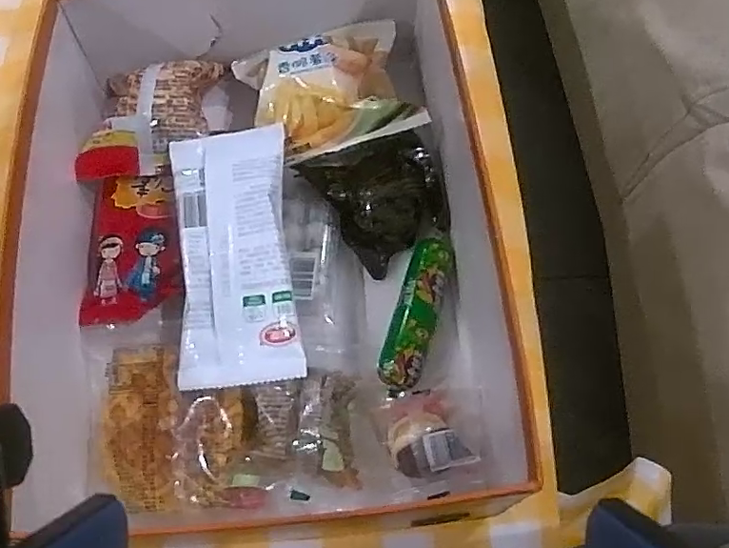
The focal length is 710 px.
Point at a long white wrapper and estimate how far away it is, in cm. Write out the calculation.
Position in the image: (237, 255)
Edge pixels: (182, 263), (287, 252)
Size in pixels = sqrt((287 - 182)^2 + (263 - 252)^2) = 106 px
Actual size: about 5.5 cm
Depth = focal length * actual size / size in pixels = 710 * 5.5 / 106 = 36.8 cm
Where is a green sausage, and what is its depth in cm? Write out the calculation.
Position in the image: (418, 313)
Edge pixels: (391, 397), (442, 231)
Size in pixels = sqrt((442 - 391)^2 + (397 - 231)^2) = 174 px
Actual size: about 9.7 cm
Depth = focal length * actual size / size in pixels = 710 * 9.7 / 174 = 39.6 cm
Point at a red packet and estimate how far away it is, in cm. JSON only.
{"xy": [128, 255], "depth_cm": 37.8}
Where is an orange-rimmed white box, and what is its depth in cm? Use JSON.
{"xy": [13, 265], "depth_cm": 29.3}
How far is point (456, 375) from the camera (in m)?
0.37
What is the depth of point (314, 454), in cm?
33.1
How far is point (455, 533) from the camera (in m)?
0.35
